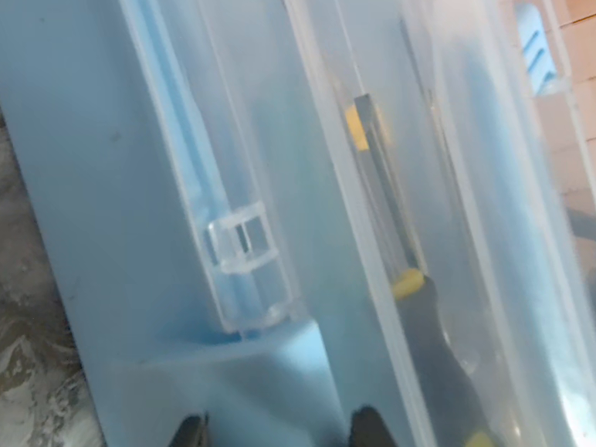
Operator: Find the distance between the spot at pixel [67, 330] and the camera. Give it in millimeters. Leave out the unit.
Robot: 152
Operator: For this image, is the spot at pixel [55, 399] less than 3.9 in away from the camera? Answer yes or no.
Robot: No
